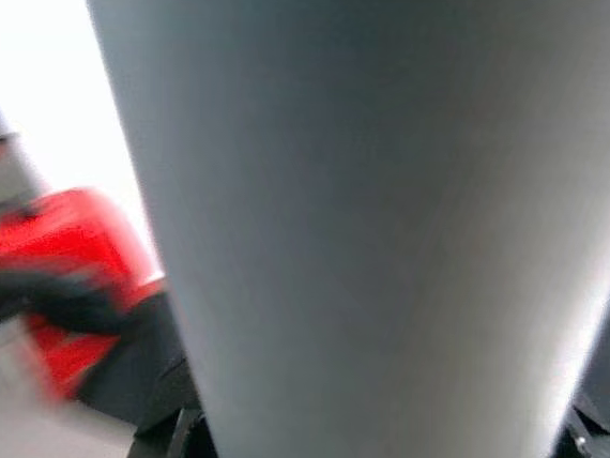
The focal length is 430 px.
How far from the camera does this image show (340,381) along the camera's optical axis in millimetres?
47

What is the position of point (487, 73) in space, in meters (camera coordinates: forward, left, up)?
(0.034, -0.015, 0.012)

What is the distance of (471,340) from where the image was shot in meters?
0.043

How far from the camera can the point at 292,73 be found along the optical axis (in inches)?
1.37

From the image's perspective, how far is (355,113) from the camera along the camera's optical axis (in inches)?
1.40

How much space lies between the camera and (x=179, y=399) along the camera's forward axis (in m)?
0.065

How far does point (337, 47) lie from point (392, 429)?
42 mm

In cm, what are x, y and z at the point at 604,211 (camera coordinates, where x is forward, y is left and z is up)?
(4.0, -2.8, 0.2)

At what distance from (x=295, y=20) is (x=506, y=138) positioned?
0.020m

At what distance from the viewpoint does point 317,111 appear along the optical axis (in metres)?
0.036

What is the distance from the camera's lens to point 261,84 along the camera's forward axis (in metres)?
0.036

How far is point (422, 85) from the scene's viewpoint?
0.034m

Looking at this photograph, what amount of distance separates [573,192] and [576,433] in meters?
0.042

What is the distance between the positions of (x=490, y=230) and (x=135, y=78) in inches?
1.40

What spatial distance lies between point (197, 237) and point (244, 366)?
0.017 m

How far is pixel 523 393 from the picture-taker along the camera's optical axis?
0.161 feet

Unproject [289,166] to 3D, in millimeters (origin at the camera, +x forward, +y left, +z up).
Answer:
(38, 1, 5)
